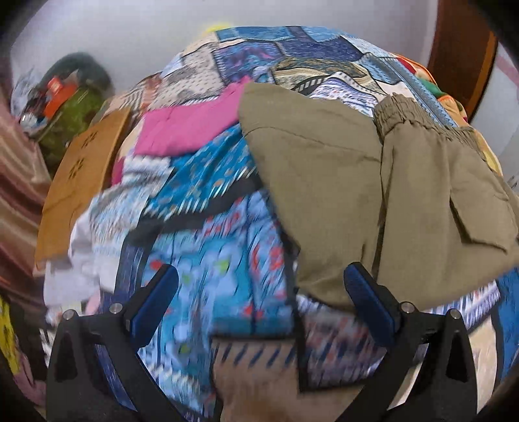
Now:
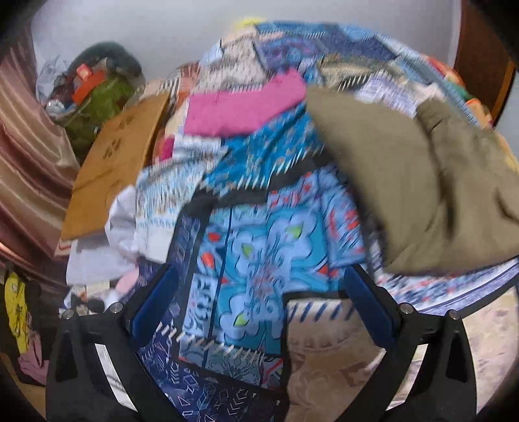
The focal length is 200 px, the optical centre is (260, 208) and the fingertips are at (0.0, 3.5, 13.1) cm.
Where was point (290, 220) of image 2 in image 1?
[219, 252]
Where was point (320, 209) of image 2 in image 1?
[246, 243]
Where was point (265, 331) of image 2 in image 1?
[201, 364]
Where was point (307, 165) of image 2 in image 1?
[240, 188]
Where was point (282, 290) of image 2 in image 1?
[207, 328]
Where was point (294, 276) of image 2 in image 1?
[216, 315]
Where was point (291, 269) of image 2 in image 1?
[214, 308]
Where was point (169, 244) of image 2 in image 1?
[116, 273]
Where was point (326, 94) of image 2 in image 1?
[261, 96]
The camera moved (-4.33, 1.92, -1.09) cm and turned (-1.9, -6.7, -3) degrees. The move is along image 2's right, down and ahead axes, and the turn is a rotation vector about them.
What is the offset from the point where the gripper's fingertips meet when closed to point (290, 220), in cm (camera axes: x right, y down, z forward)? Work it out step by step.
In image 1: (219, 252)
Lens distortion: small
With the camera's turn undone = (219, 252) rotated by (1.9, 6.7, 3) degrees = (241, 243)
Shift in x = 241 - 290 = -49 px
Pixels from centre = 241 - 260 = -19 px
Depth = (focal length · move right - pixels from centre · move ahead) / shift = (200 · (-4.33) - (-19) · (-1.09)) / (-49) = (-866 - 20.71) / (-49) = -886.71 / (-49) = 18.1 cm
Right of the camera = (x - centre x) · depth / focal length = (290 - 260) · 18.1 / 200 = 2.7 cm
Down from the camera = (y - centre y) · depth / focal length = (220 - 208) · 18.1 / 200 = 1.1 cm
From the fingertips = (right, down, depth) - fingertips = (2.7, 1.1, 18.1) - (0.0, 3.5, 13.1) = (2.7, -2.4, 5.0) cm
Between the fingers? no
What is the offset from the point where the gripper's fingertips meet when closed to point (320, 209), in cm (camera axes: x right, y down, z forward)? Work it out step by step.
In image 1: (246, 243)
Lens distortion: small
With the camera's turn undone = (246, 243) rotated by (1.9, 6.7, 3) degrees = (268, 236)
Shift in x = 268 - 320 = -52 px
Pixels from centre = 268 - 260 = 8 px
Depth = (focal length · move right - pixels from centre · move ahead) / shift = (200 · (-4.33) - 8 · (-1.09)) / (-52) = (-866 - (-8.72)) / (-52) = -857.28 / (-52) = 16.5 cm
Right of the camera ≈ 5.1 cm
Down from the camera ≈ 0.1 cm
From the fingertips = (right, down, depth) - fingertips = (5.1, 0.1, 16.5) - (0.0, 3.5, 13.1) = (5.1, -3.4, 3.4) cm
Between the fingers? no
